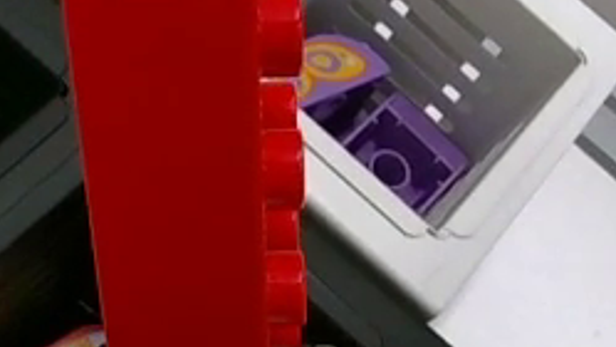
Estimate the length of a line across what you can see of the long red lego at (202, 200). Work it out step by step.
True size ≈ 2.5 cm
Endpoints: (88, 202), (303, 199)
Apparent size = sqrt((303 - 88)^2 + (202 - 199)^2) = 215 px
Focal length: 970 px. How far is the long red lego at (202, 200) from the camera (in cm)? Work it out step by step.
Distance from the camera = focal length * true size / apparent size = 970 * 2.5 / 215 = 11.3 cm
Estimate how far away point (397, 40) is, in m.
0.295
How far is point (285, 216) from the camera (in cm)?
11.9
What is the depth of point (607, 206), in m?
0.408
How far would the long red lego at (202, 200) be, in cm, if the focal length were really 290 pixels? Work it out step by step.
Distance from the camera = focal length * true size / apparent size = 290 * 2.5 / 215 = 3.4 cm
